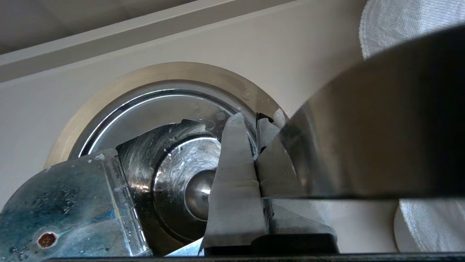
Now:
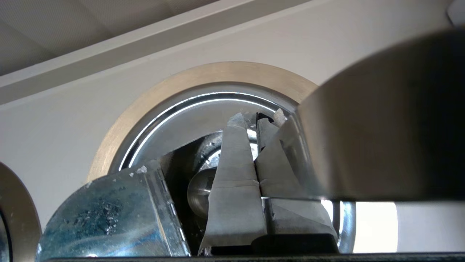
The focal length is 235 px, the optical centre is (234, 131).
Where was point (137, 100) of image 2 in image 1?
[96, 94]
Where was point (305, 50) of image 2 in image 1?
[249, 54]
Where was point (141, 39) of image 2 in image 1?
[101, 38]
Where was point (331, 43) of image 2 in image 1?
[271, 49]
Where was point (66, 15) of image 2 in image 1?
[25, 12]
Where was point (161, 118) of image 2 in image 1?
[120, 111]
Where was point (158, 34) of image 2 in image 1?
[117, 34]
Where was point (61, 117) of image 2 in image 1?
[21, 108]
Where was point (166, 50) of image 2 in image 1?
[125, 48]
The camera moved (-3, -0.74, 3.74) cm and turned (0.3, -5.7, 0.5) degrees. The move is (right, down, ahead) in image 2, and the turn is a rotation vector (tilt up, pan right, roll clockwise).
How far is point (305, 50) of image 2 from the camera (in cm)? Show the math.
Match in image 1: (249, 54)
Lens distortion: small
Without the rotation = (249, 54) rotated by (-0.3, 5.7, -0.5) degrees = (272, 54)
Disparity in x = 272 - 305 = -33 px
Pixels from centre = 272 - 234 = 38 px
Depth = (focal length * move right - pixels from centre * move ahead) / disparity = (235 * (-3) - 38 * 3.74) / (-33) = (-705 - 142.12) / (-33) = -847.12 / (-33) = 25.7 cm
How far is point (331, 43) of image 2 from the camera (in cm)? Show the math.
Match in image 1: (271, 49)
Lens distortion: small
Without the rotation = (271, 49) rotated by (-0.3, 5.7, -0.5) degrees = (295, 48)
Disparity in x = 295 - 331 = -36 px
Pixels from centre = 295 - 234 = 61 px
Depth = (focal length * move right - pixels from centre * move ahead) / disparity = (235 * (-3) - 61 * 3.74) / (-36) = (-705 - 228.14) / (-36) = -933.14 / (-36) = 25.9 cm
